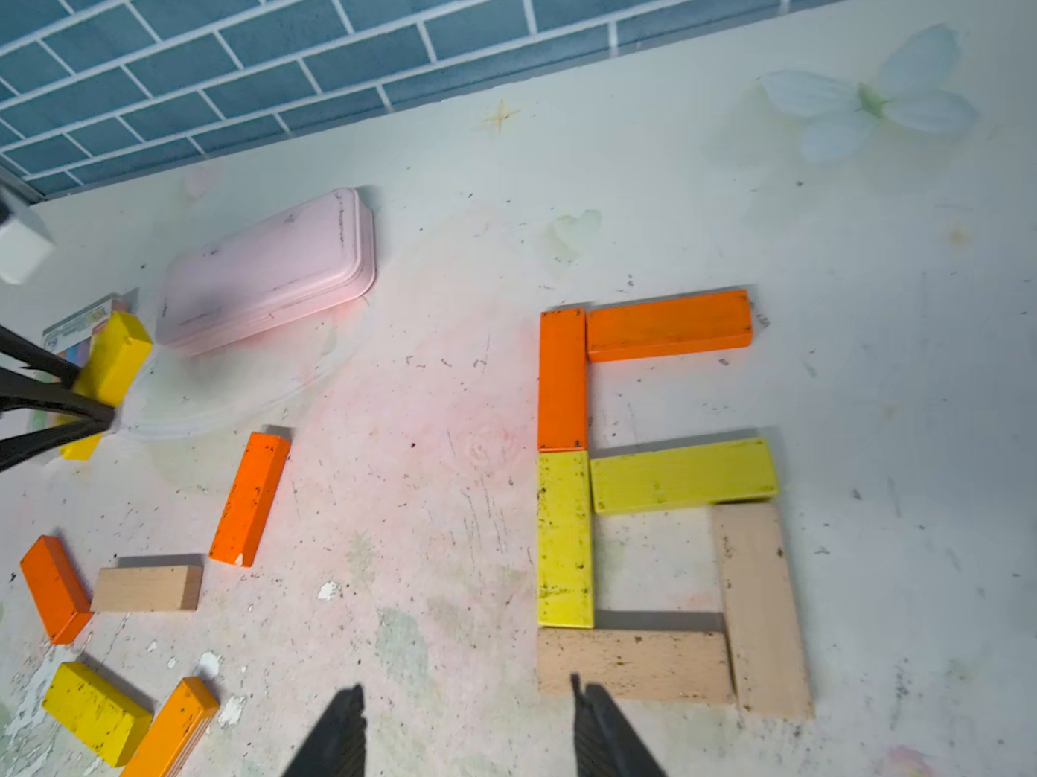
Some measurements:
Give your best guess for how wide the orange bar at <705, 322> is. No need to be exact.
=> 3cm
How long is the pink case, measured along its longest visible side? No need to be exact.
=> 21cm
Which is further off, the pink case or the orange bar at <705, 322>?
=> The pink case
